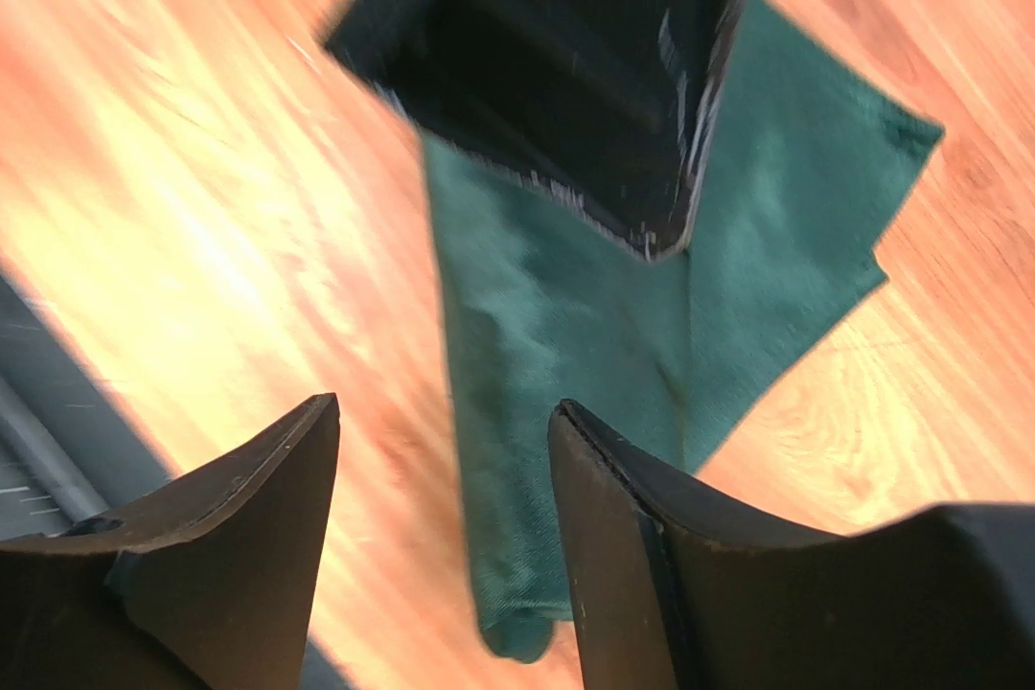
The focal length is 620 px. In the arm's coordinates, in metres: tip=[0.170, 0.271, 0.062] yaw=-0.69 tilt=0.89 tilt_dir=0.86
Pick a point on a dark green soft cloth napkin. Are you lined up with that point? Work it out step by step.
Dark green soft cloth napkin: at (661, 341)
Spot straight below the gripper: (439, 397)
Offset right in the image ≈ 0.073 m
Offset up in the image ≈ 0.017 m
Image right, in the arm's axes = (cos(yaw), sin(yaw)) = (cos(-0.69), sin(-0.69)) = (0.771, -0.637)
Image up, in the arm's axes = (-sin(yaw), cos(yaw)) = (0.637, 0.771)
Move = offset right * image right + offset up * image up = 0.073 * (0.771, -0.637) + 0.017 * (0.637, 0.771) = (0.067, -0.033) m
New position = tip + move = (0.170, 0.271) + (0.067, -0.033) = (0.237, 0.238) m
Distance to move = sqrt(0.067^2 + (-0.033)^2) = 0.075 m
Lined up (within 0.02 m)? 0.075 >= 0.02, so no
